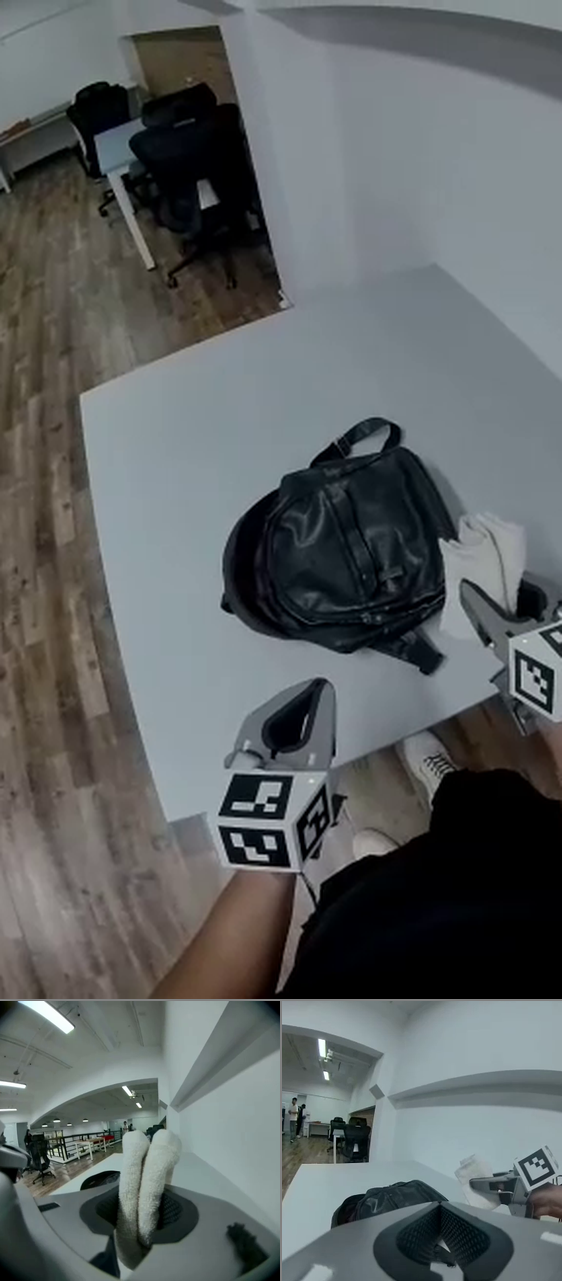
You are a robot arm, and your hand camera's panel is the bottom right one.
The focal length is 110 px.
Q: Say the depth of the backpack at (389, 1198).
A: 383 mm.
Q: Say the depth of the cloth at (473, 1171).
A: 260 mm.
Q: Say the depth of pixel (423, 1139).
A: 1161 mm.
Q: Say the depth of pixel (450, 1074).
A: 746 mm.
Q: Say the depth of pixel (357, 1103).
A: 3772 mm.
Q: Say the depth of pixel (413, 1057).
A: 1172 mm.
